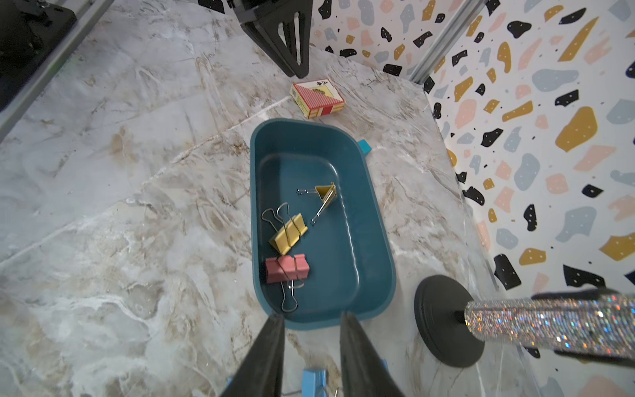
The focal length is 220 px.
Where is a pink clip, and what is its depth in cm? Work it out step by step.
Location: (285, 269)
Edges: (267, 271), (308, 265)
Apparent size = √((308 - 267)² + (271 - 265)²) = 41 px
Actual size ≈ 5.1 cm
Depth = focal length × actual size / apparent size = 220 × 5.1 / 41 = 27.4 cm
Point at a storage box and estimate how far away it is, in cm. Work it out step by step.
Location: (316, 95)
Edges: (313, 81), (321, 115)
Apparent size = √((321 - 313)² + (115 - 81)²) = 35 px
Actual size ≈ 7.2 cm
Depth = focal length × actual size / apparent size = 220 × 7.2 / 35 = 45.3 cm
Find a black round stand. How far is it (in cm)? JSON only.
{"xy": [442, 298], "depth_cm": 32.5}
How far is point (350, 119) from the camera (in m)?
0.465
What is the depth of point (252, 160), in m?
0.263
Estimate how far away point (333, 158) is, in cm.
37.2
